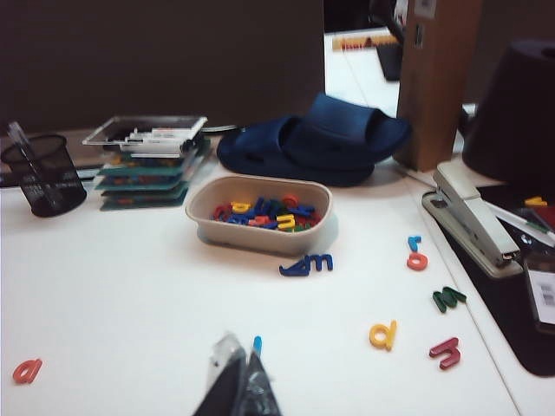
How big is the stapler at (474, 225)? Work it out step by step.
Actual size ≈ 15.1 cm
Endpoints: (434, 178), (515, 274)
Apparent size = √((515 − 434)² + (274 − 178)²) = 126 px
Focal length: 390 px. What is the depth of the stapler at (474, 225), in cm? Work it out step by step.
Distance from the camera = focal length × actual size ÷ apparent size = 390 × 15.1 ÷ 126 = 46.7 cm
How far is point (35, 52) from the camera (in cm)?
68.4
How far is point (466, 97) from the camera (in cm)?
73.7
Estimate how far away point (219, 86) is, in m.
0.730
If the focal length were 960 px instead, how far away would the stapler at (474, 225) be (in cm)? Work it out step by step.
Distance from the camera = focal length × actual size ÷ apparent size = 960 × 15.1 ÷ 126 = 115.0 cm
